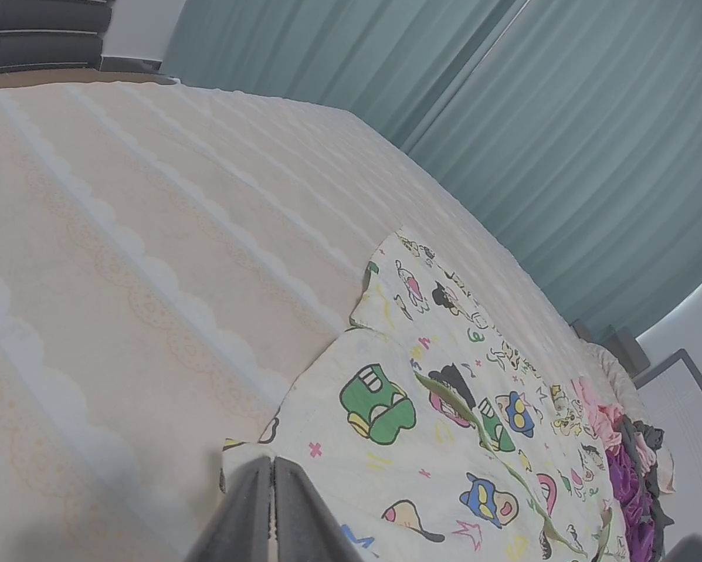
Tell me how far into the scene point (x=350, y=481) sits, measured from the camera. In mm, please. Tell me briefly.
It's roughly 121 mm from the lens.
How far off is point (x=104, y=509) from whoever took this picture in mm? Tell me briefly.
I'd estimate 60 mm.
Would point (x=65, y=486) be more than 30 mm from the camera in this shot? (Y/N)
Y
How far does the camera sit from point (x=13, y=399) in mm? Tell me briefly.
Roughly 58 mm from the viewpoint.
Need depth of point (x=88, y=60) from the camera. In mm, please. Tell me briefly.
It's roughly 1069 mm from the lens.
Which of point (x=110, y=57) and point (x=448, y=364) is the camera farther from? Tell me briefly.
My answer is point (x=110, y=57).
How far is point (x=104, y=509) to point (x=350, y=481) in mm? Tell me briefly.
They're about 100 mm apart.
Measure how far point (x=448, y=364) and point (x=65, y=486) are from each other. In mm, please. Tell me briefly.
Around 259 mm, point to point.
